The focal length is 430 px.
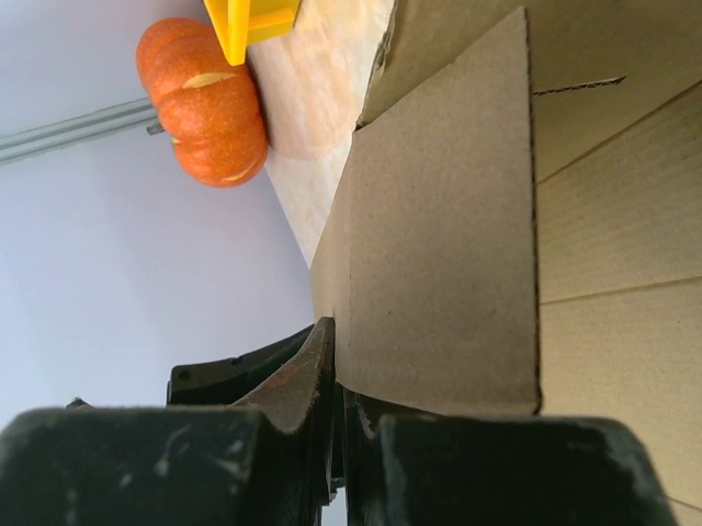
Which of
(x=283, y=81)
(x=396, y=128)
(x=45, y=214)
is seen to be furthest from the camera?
(x=45, y=214)

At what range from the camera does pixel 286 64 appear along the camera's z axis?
0.433m

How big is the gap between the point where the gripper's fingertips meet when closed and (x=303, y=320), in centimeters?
64.0

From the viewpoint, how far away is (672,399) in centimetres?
15.9

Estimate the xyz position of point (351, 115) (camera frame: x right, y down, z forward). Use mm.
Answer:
(1, -118, 335)

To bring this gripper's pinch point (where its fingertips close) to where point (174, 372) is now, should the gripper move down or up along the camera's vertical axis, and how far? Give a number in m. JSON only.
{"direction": "down", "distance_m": 0.045}

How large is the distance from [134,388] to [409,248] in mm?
746

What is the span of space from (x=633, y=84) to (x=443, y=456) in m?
0.144

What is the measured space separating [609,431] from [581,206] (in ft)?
0.504

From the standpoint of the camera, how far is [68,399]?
681mm

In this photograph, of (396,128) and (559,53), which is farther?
(559,53)

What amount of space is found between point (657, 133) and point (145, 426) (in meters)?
0.156

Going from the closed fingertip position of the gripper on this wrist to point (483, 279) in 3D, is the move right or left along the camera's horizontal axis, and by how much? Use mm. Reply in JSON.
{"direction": "right", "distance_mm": 25}

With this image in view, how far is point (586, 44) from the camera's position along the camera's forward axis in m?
0.135

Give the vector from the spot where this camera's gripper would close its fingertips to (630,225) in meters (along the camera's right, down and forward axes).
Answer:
(0.102, -0.035, 0.001)

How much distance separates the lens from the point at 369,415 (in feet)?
0.227

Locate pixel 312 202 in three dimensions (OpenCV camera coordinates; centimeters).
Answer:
(-5.0, -8.3, 55.4)

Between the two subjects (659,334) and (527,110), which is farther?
(659,334)

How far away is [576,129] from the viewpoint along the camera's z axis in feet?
0.501

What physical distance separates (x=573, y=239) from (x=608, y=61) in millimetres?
69

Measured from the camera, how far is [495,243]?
69 millimetres

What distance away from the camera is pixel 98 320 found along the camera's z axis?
2.316ft

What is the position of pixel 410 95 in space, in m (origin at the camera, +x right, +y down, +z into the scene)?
(0.013, -0.037, 0.092)

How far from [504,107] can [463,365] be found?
0.044 m

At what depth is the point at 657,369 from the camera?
161 mm

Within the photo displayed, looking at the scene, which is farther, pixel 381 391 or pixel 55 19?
pixel 55 19

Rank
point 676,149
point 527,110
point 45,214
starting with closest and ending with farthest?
1. point 527,110
2. point 676,149
3. point 45,214
